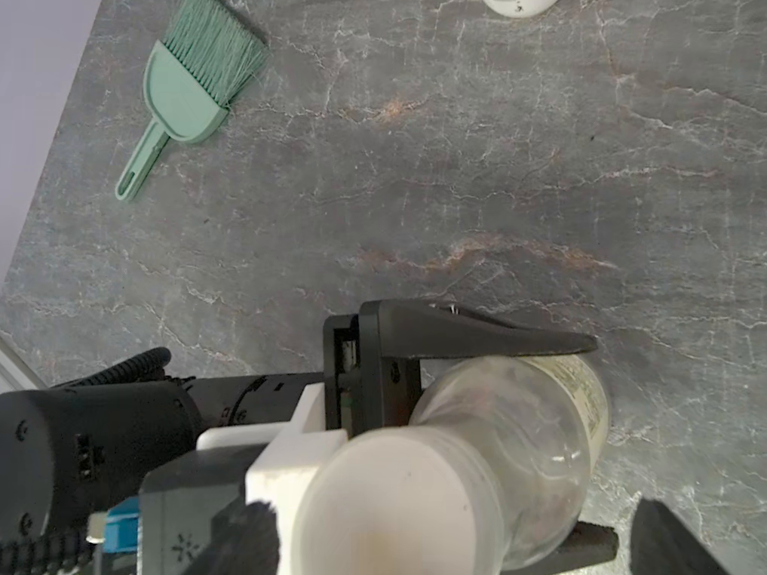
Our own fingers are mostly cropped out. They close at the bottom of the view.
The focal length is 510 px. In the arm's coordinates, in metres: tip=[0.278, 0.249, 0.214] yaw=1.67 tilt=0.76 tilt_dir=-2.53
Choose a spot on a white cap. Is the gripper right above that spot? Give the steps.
White cap: pixel (397, 549)
Where the gripper would land: (452, 536)
Error right in the image ≈ -0.009 m
Error up in the image ≈ -0.003 m
Image right, in the arm's axes = (cos(yaw), sin(yaw)) = (cos(1.67), sin(1.67)) = (-0.099, 0.995)
Image up, in the arm's axes = (-sin(yaw), cos(yaw)) = (-0.995, -0.099)
Move = error right × image right + error up × image up = -0.009 × (-0.099, 0.995) + (-0.003) × (-0.995, -0.099) = (0.004, -0.009) m
Target = tip + move = (0.278, 0.249) + (0.004, -0.009) = (0.282, 0.240) m
Length of the move = √(0.004² + (-0.009)²) = 0.010 m
Lined up (within 0.02 m)? 0.010 < 0.02, so yes
